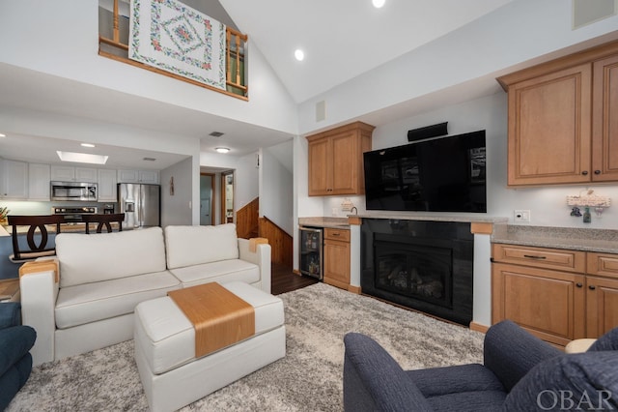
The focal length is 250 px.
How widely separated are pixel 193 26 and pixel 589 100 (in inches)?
161

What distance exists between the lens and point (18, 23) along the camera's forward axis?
83.9 inches

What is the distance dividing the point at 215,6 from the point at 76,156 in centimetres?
399

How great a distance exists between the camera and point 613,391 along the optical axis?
13.2 inches

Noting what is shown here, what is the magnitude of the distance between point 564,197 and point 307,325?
2712 millimetres

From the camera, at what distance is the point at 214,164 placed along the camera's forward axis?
581 centimetres

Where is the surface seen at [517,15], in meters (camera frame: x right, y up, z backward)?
(1.77, 1.62, -2.12)

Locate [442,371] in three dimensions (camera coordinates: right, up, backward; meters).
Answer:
(0.58, -0.71, -1.07)

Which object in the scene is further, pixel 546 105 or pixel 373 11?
pixel 373 11

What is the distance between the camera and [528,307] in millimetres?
2117

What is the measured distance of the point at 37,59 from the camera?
86.7 inches

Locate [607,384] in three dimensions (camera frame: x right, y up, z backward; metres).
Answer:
(0.41, -0.24, -0.34)

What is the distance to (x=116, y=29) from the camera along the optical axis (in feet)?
8.86

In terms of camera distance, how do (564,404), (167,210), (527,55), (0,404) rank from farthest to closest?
(167,210)
(527,55)
(0,404)
(564,404)

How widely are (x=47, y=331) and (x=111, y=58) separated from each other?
255cm

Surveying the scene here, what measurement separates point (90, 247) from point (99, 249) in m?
0.07

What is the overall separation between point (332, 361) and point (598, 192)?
8.90 ft

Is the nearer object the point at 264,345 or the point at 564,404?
the point at 564,404

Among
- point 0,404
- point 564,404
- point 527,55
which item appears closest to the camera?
point 564,404

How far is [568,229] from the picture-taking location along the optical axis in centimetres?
231

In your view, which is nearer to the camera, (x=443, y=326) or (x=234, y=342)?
(x=234, y=342)

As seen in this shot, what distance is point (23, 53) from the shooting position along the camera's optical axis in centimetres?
215

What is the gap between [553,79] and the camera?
82.9 inches
